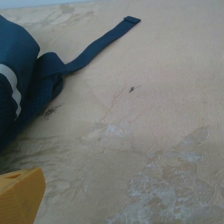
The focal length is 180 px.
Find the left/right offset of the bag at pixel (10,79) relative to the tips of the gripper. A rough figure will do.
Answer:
Left by 10 cm
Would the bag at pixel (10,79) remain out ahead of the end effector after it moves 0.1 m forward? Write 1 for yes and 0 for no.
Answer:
0
